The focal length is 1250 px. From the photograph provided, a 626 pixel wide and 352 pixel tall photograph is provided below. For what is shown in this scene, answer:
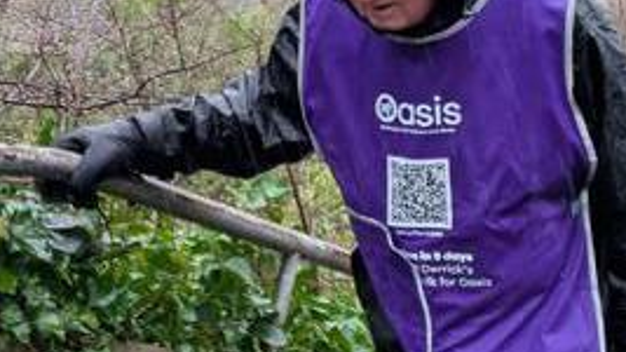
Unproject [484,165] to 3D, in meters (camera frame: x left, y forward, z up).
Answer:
(-0.29, 2.11, 0.02)

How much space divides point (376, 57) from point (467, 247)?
1.20 ft

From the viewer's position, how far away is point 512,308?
220cm

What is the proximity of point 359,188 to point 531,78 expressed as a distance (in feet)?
1.29

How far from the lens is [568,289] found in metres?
2.22

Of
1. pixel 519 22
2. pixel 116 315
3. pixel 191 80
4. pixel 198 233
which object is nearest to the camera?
pixel 519 22

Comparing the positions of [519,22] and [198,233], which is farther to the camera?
[198,233]

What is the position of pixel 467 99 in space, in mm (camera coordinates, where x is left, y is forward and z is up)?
(-258, 2090, 127)

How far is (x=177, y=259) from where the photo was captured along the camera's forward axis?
2708 millimetres

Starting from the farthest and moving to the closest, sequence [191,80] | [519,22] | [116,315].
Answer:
[191,80] > [116,315] > [519,22]

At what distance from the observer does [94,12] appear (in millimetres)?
5186

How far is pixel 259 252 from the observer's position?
3.05 meters

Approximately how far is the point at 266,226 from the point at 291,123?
359mm

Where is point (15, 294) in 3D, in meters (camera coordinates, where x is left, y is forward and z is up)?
(0.54, 2.32, -0.22)

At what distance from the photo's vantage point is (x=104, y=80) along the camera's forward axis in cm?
487

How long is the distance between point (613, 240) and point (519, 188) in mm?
264

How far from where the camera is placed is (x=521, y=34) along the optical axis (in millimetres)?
2069

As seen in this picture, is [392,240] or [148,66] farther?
[148,66]

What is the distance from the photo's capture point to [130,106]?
437cm

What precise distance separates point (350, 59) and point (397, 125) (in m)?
0.15

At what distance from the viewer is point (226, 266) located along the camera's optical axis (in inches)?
109

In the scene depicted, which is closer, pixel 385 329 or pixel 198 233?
pixel 385 329

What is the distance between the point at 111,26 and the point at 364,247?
307cm
